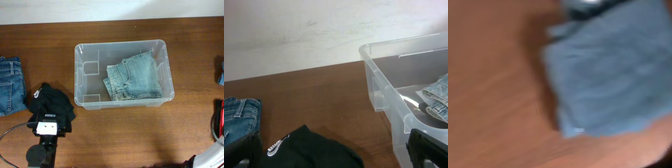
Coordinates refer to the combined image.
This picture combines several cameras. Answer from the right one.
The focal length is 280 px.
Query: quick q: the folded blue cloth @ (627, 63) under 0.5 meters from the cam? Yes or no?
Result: yes
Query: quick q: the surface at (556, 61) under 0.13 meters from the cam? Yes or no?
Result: no
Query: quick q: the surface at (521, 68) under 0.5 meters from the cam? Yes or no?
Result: yes
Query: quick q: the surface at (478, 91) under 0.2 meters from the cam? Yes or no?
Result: no
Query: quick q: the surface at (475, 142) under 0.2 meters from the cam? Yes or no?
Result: no
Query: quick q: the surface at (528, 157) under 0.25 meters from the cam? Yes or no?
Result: no
